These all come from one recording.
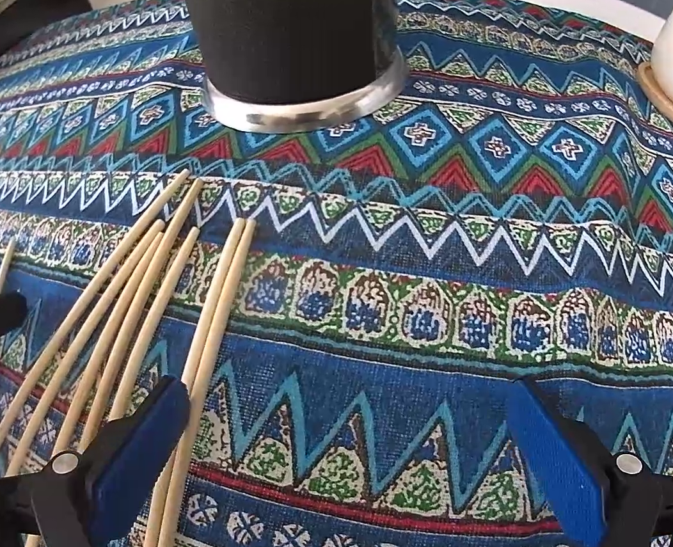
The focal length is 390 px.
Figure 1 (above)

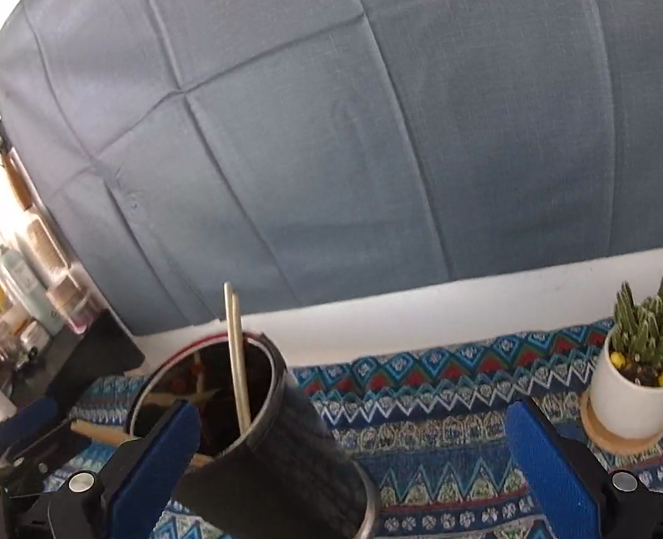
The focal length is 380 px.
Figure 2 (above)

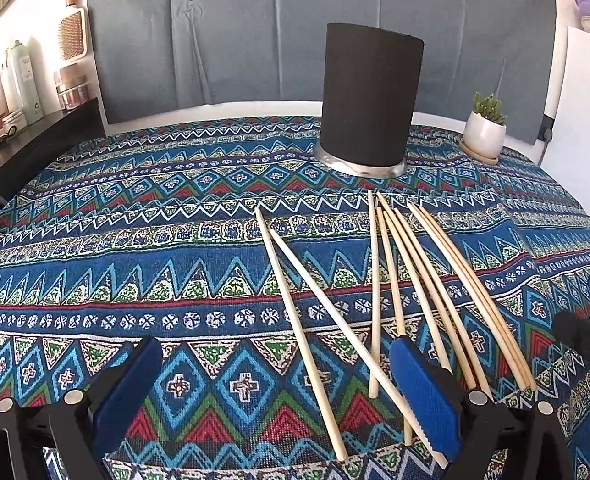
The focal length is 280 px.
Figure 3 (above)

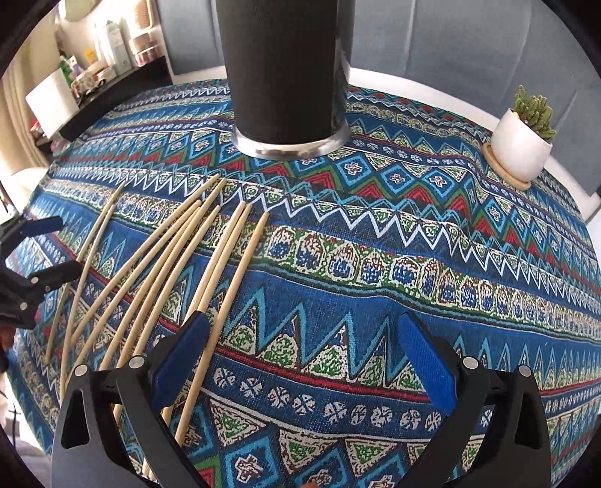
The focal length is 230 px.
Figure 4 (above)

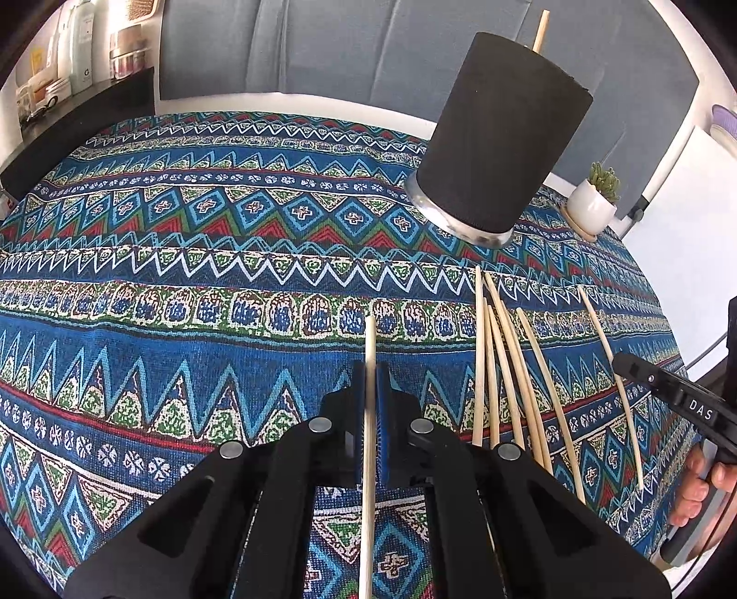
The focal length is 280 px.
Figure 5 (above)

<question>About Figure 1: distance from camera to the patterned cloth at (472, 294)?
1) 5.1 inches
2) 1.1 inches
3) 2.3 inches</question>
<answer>1</answer>
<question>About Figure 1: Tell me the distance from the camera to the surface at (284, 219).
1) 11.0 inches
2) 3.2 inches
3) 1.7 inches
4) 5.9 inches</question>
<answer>4</answer>
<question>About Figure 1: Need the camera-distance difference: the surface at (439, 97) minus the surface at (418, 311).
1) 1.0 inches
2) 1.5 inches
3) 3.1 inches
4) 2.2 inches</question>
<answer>4</answer>
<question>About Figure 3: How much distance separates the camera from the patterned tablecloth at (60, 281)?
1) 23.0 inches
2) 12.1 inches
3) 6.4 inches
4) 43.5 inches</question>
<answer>3</answer>
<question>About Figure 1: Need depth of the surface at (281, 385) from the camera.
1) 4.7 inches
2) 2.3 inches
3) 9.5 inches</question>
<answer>1</answer>
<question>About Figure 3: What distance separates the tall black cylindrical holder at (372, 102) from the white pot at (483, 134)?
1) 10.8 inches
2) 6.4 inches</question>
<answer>1</answer>
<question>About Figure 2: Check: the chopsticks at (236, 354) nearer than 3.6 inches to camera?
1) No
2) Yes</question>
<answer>1</answer>
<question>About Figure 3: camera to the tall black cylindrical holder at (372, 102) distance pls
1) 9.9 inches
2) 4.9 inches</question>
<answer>1</answer>
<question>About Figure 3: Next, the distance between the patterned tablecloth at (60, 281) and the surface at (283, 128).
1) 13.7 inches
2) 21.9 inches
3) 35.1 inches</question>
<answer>1</answer>
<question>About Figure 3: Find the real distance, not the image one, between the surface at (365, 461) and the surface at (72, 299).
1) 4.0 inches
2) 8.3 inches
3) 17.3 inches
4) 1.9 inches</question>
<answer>2</answer>
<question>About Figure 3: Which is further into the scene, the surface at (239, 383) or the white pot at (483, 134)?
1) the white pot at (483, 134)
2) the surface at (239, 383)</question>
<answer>1</answer>
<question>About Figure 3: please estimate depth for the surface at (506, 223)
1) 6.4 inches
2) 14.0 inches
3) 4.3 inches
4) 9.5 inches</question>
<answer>4</answer>
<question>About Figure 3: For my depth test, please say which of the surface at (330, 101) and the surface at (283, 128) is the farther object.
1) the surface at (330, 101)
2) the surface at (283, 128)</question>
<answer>2</answer>
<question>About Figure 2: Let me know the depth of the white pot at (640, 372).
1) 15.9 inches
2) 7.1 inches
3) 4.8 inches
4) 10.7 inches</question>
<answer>2</answer>
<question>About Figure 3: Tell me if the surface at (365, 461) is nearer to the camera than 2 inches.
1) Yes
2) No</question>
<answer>2</answer>
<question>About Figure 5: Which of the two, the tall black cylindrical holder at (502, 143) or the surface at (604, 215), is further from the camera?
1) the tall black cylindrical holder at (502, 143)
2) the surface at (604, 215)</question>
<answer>2</answer>
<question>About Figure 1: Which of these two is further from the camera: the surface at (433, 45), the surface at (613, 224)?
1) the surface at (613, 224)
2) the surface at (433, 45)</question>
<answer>2</answer>
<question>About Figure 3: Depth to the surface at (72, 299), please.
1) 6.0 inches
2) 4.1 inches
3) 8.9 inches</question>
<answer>1</answer>
